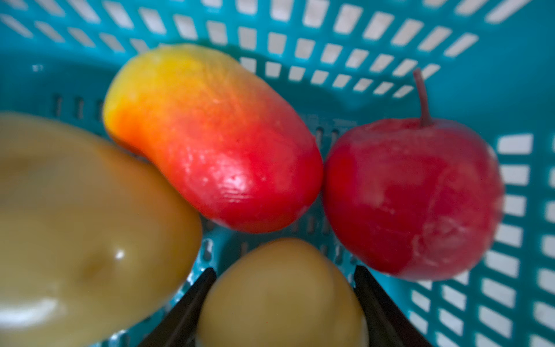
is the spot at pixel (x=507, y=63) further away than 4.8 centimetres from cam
Yes
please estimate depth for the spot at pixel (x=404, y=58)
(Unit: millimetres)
Approx. 76 millimetres
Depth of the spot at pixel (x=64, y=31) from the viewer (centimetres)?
Approx. 7.2 centimetres
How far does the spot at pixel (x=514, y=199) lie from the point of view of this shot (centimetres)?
Approx. 7.3 centimetres
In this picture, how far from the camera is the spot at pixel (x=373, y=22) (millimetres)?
Approx. 63 millimetres
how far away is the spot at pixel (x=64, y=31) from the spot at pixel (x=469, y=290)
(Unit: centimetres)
Approx. 18.8 centimetres
